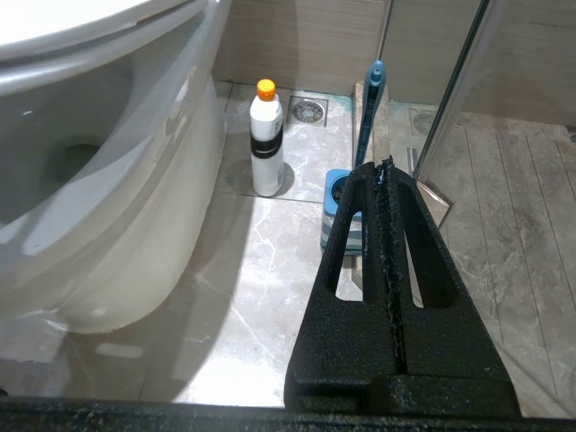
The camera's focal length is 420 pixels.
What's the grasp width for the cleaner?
2.4 inches
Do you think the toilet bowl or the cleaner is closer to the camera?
The toilet bowl
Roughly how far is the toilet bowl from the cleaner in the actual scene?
16.9 inches
